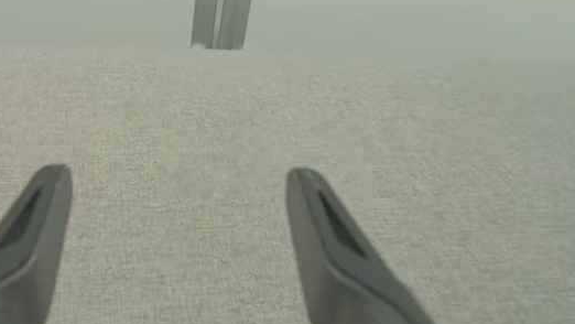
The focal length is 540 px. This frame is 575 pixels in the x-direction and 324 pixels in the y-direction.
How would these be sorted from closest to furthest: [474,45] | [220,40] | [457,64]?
1. [457,64]
2. [220,40]
3. [474,45]

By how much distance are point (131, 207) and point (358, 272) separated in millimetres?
193

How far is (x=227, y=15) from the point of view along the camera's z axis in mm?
761

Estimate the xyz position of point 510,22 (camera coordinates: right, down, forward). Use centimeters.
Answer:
(33.4, -21.6, 91.3)

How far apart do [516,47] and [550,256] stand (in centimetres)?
72.1

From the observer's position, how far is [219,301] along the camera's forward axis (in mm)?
225

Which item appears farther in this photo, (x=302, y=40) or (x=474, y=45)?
(x=474, y=45)

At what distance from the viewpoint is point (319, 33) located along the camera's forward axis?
2.687 feet

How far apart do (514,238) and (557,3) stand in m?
0.737

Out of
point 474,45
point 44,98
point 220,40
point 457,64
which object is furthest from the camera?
point 474,45

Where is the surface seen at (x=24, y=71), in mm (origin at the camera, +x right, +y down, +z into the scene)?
(-188, -67, 359)

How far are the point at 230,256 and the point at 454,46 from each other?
748 mm

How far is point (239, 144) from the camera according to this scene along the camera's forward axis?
322mm

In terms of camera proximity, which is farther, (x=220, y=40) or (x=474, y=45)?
(x=474, y=45)

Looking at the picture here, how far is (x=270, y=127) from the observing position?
1.139 feet

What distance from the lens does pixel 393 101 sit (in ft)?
1.354

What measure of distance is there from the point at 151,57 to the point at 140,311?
0.259 metres

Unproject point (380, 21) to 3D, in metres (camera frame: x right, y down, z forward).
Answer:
(0.133, -0.209, 0.840)

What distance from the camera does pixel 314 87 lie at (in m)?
0.413

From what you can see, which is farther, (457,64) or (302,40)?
(302,40)

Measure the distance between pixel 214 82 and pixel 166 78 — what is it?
35 mm

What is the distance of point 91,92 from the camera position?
1.132 feet

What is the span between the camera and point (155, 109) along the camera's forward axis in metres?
0.337
